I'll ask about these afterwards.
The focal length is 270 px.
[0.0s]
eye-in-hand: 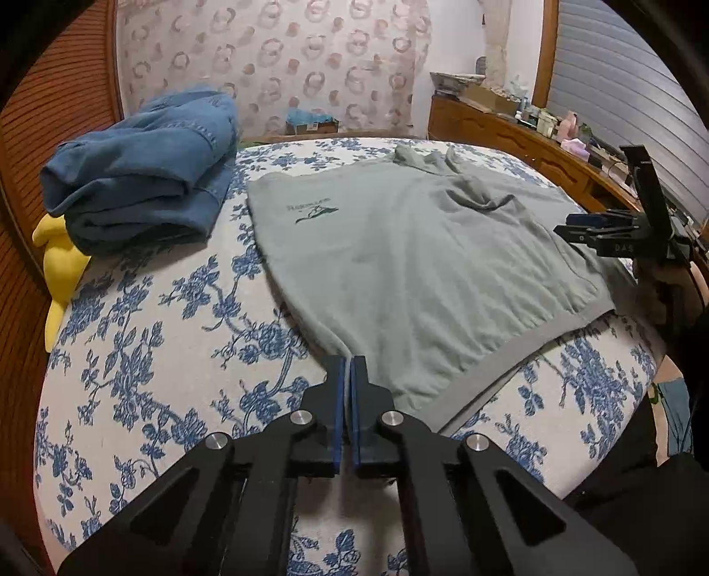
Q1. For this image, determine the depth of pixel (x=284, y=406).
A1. About 11.4 cm

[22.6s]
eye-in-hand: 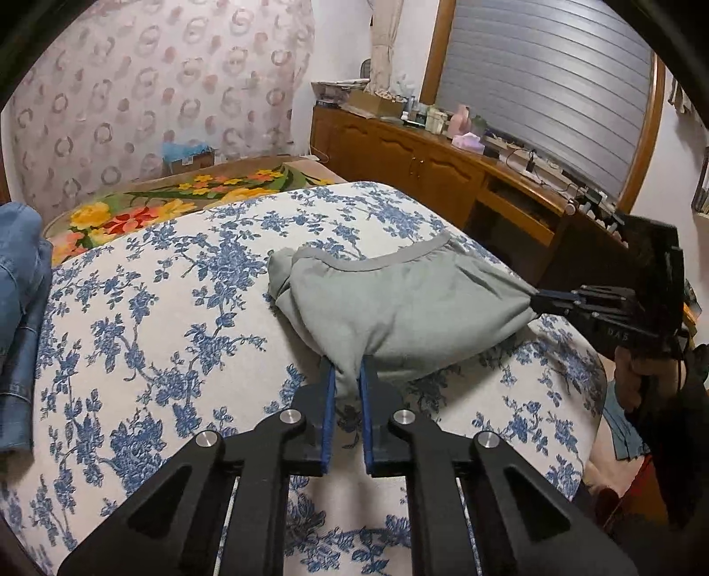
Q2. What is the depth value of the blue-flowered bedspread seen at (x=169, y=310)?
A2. About 18.6 cm

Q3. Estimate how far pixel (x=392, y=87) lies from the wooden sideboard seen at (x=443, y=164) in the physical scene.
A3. About 88.8 cm

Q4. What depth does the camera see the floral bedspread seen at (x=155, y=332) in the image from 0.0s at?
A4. About 13.4 cm

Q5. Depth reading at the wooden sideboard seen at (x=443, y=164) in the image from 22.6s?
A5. About 119.8 cm

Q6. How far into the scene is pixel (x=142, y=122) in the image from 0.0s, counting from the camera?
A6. About 15.3 cm

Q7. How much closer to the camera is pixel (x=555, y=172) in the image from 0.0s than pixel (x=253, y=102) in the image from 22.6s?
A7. 45.8 cm

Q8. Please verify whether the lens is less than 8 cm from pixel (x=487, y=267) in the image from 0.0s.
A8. No

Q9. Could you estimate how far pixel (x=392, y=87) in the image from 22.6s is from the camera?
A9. About 150.4 cm

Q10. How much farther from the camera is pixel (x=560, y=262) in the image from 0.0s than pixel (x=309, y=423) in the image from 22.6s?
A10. 11.7 cm

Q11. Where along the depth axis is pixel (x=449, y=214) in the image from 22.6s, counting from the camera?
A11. About 127.8 cm

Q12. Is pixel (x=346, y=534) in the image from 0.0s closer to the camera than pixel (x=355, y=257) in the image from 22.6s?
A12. Yes

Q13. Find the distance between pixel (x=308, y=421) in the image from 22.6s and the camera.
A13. About 7.7 cm

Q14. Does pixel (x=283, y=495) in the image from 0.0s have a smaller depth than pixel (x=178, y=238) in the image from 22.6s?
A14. Yes

